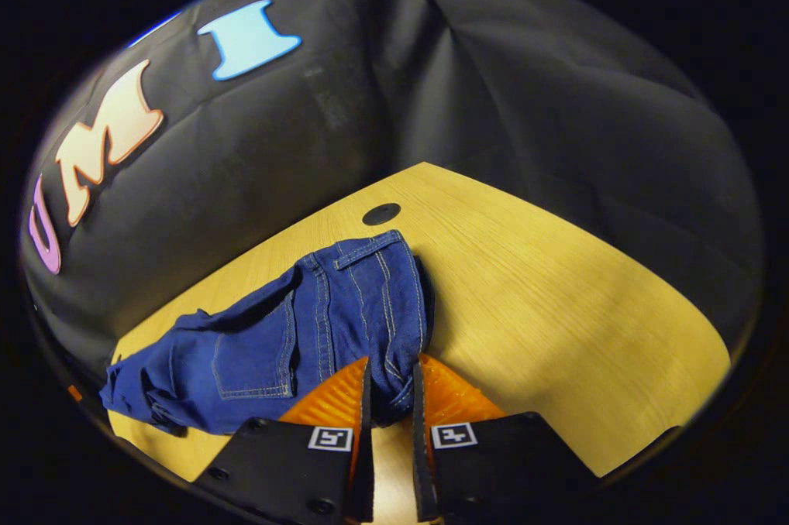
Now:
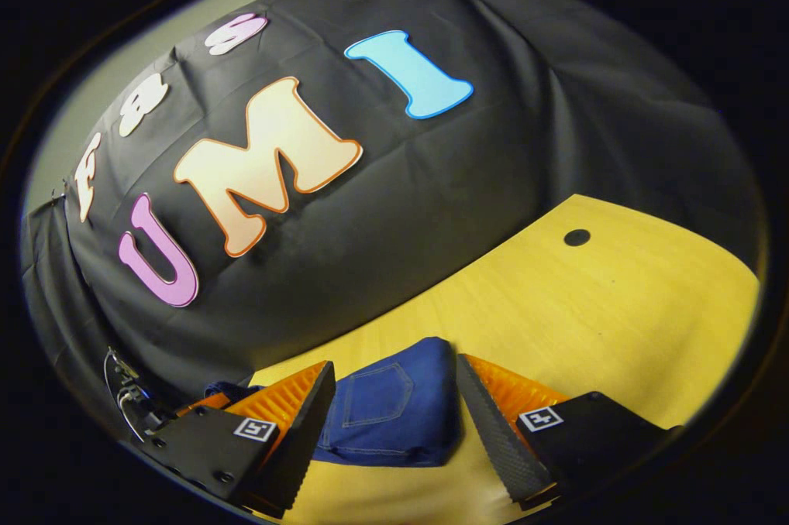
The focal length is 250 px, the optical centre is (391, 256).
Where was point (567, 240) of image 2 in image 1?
[367, 216]
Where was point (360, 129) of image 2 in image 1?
[170, 98]
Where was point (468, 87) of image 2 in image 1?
[295, 41]
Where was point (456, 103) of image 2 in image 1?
[270, 59]
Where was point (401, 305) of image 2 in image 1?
[199, 279]
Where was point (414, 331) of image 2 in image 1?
[191, 308]
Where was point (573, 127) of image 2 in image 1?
[444, 87]
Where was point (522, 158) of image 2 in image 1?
[342, 115]
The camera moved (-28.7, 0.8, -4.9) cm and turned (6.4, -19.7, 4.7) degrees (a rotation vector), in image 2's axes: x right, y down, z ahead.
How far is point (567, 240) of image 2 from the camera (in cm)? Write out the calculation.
In image 1: (367, 216)
Lens distortion: too large to triangulate
Estimated depth ≈ 44.3 cm
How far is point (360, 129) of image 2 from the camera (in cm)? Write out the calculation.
In image 1: (170, 98)
Lens distortion: too large to triangulate
Estimated depth ≈ 44.3 cm
